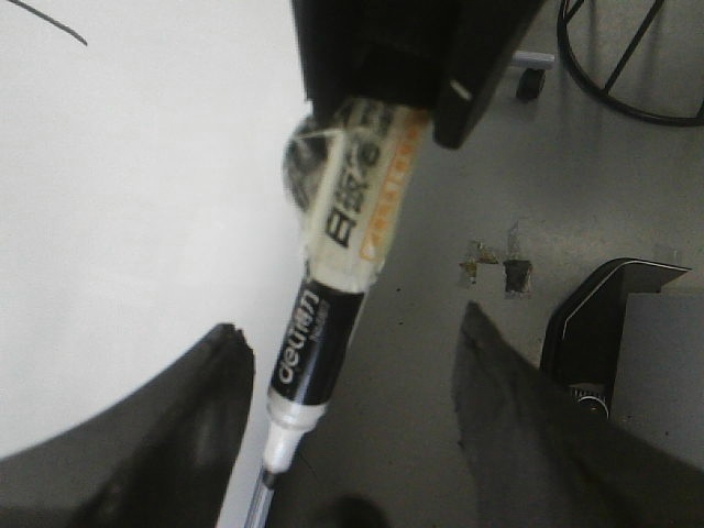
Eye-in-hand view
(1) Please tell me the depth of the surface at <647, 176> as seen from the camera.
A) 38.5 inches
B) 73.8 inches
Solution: A)
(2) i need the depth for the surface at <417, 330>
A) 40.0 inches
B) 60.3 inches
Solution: A)
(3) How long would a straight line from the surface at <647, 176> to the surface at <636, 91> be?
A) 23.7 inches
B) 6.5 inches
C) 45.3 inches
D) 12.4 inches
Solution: B)
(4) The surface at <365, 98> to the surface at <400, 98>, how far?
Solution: 0.3 inches
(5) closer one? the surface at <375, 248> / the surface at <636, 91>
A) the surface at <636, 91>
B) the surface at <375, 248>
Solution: B)
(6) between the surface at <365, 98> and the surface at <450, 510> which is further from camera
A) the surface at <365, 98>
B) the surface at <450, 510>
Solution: B)
